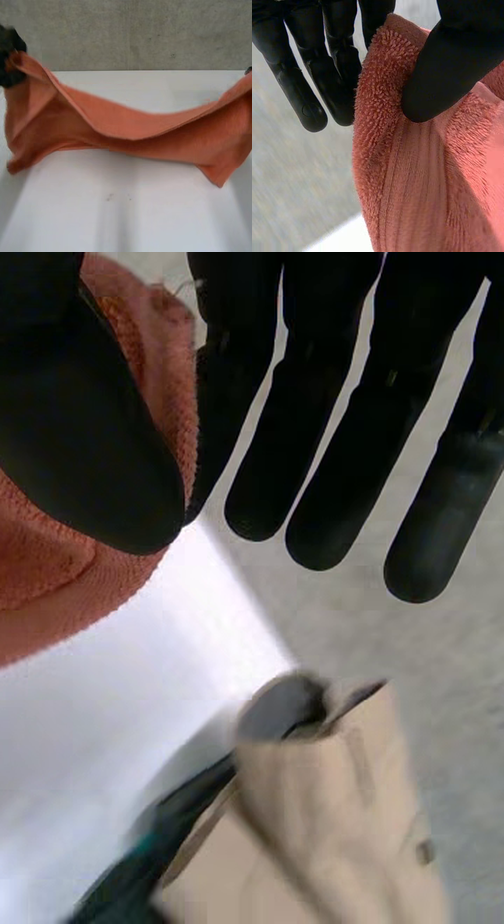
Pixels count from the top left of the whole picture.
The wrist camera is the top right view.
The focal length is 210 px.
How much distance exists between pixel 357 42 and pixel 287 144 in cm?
41.2

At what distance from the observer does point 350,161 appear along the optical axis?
0.693m

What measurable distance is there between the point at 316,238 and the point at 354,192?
0.185m

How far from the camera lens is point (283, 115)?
2.051 ft

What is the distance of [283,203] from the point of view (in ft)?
2.039

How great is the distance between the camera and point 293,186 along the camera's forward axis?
63.2cm

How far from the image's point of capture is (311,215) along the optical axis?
647 millimetres

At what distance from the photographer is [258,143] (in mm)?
601

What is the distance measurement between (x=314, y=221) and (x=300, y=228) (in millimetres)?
46

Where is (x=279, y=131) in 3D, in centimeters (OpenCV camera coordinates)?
(-30.4, 1.5, 62.1)

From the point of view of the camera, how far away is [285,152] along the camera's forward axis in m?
0.625

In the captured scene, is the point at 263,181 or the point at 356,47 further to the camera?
the point at 356,47

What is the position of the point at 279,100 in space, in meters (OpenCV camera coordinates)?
(-0.304, -0.079, 0.623)

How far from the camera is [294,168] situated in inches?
24.95

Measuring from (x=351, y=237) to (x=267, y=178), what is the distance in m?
0.307

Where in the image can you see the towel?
(437, 178)
